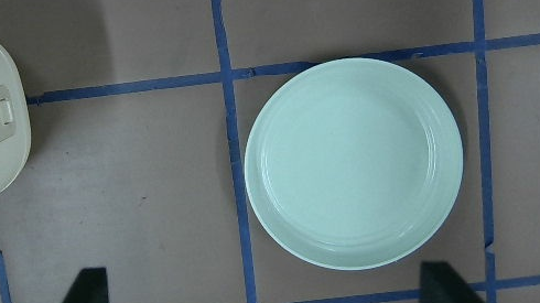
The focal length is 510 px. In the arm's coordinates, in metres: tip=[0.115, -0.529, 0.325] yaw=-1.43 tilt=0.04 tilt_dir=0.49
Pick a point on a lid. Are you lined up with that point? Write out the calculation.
Lid: at (354, 157)
Spot straight below the gripper: (241, 126)
Error right in the picture ~ 0.108 m
Error up in the picture ~ -0.030 m
Picture right, in the arm's axes = (cos(yaw), sin(yaw)) = (cos(-1.43), sin(-1.43)) = (0.140, -0.990)
Picture up, in the arm's axes = (-sin(yaw), cos(yaw)) = (0.990, 0.140)
Move = error right * picture right + error up * picture up = 0.108 * (0.140, -0.990) + (-0.030) * (0.990, 0.140) = (-0.015, -0.111) m
Target = tip + move = (0.115, -0.529) + (-0.015, -0.111) = (0.100, -0.640) m
Length of the move = sqrt((-0.015)**2 + (-0.111)**2) = 0.112 m
Lined up (within 0.02 m)? 0.112 >= 0.02, so no
